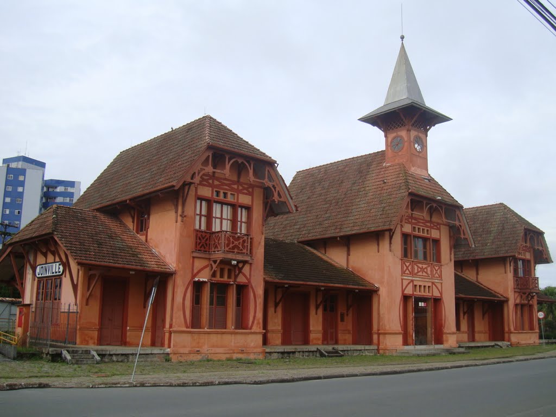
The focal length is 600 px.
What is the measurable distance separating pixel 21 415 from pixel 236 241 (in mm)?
13945

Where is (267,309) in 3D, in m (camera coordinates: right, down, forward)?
(-0.48, 4.55, 27.20)

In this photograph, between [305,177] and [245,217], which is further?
[305,177]

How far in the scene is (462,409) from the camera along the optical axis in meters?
11.3

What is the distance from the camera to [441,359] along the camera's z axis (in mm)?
26000

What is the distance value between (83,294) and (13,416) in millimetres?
12177

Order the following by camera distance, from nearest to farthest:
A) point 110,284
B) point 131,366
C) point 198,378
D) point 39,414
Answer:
point 39,414 → point 198,378 → point 131,366 → point 110,284

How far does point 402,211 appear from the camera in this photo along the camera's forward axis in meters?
29.0

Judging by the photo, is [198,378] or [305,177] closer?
[198,378]

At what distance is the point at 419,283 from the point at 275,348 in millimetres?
9974

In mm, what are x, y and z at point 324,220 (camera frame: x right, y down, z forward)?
(2539, 639, 32938)

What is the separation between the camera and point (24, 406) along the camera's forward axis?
998 centimetres

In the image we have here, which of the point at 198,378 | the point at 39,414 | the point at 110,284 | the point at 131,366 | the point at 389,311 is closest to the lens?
the point at 39,414

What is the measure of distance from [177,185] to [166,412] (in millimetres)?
12342

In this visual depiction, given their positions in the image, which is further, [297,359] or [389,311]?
[389,311]

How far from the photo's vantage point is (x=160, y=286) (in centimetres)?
2270

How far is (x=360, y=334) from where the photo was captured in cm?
3097

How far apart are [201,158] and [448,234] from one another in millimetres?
17231

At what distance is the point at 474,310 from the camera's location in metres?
39.8

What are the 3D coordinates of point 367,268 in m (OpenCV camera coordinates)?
(4.48, 3.01, 30.22)

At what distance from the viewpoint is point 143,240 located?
2383 centimetres

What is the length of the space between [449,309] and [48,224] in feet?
69.3

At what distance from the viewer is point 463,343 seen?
3650cm
